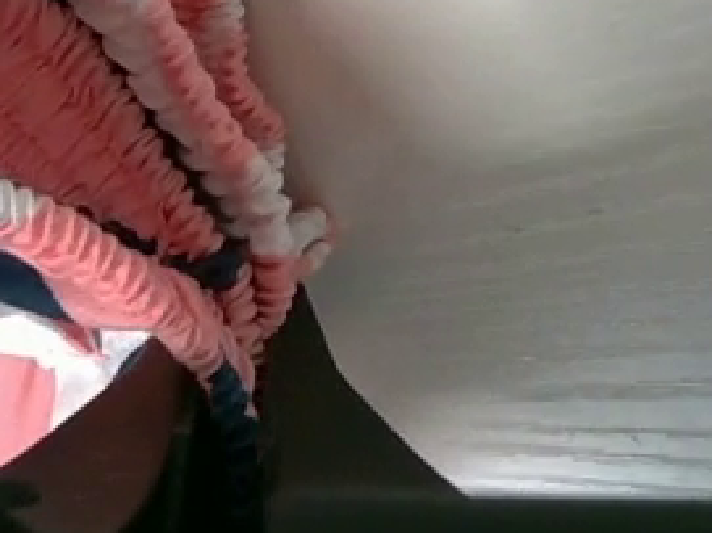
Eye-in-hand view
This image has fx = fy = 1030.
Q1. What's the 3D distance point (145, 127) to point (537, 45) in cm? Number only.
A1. 4

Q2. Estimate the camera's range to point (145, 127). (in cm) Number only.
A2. 11

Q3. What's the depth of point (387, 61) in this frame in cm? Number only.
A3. 11

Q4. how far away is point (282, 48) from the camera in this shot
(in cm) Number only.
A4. 12

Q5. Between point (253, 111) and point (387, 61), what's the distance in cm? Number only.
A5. 2

